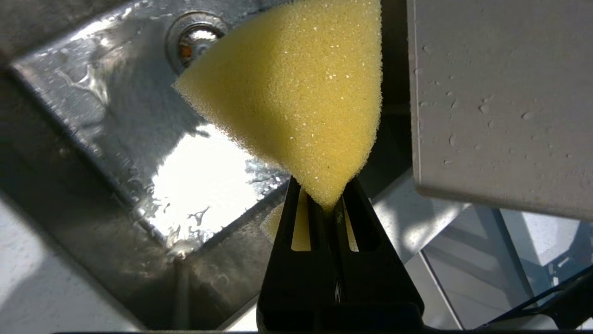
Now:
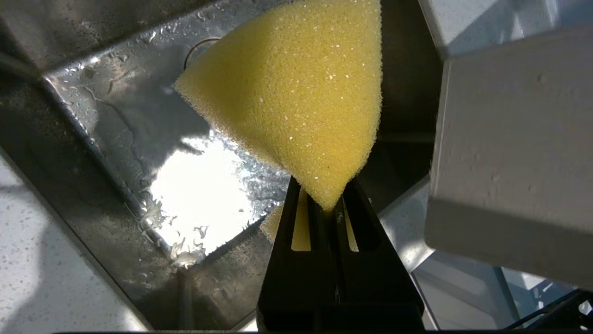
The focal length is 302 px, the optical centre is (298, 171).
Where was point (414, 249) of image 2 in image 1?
[418, 231]
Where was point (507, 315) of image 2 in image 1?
[521, 290]
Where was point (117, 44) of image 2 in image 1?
[88, 23]
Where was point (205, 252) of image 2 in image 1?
[202, 239]
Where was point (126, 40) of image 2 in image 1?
[97, 18]
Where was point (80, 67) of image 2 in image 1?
[52, 50]
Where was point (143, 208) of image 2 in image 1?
[134, 197]
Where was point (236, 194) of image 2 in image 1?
[231, 178]
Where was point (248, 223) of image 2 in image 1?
[245, 209]
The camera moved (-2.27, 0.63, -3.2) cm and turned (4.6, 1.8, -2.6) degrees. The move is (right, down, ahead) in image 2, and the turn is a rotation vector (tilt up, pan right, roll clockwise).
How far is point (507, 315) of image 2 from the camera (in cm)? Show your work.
Match in image 1: (521, 290)
Lens distortion: small
Without the rotation = (521, 290) rotated by (-4.6, -1.8, 2.6) degrees = (508, 326)
Disparity in y = 326 − 315 = 11 px
Pixels from centre = 326 − 171 = 155 px
Depth = (focal length × move down − pixels from centre × move ahead) ÷ disparity = (302 × 0.63 − 155 × (-3.2)) ÷ 11 = (190.26 − (-496)) ÷ 11 = 686.26 ÷ 11 = 62.4 cm
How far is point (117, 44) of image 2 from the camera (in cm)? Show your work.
Match in image 1: (88, 23)
Lens distortion: small
Without the rotation = (88, 23) rotated by (-4.6, -1.8, 2.6) degrees = (88, 40)
Disparity in x = 88 − 117 = -29 px
Pixels from centre = 88 − 298 = -210 px
Depth = (focal length × move right − pixels from centre × move ahead) ÷ disparity = (302 × (-2.27) − (-210) × (-3.2)) ÷ (-29) = (-685.54 − 672) ÷ (-29) = -1357.54 ÷ (-29) = 46.8 cm
